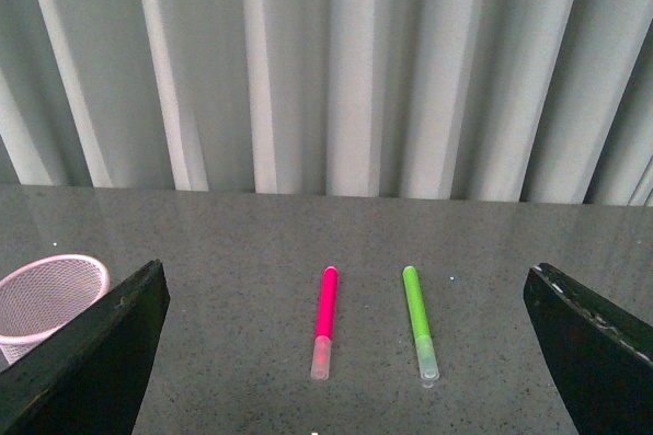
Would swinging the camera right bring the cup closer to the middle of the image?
No.
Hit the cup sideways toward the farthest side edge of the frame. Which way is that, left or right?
Right.
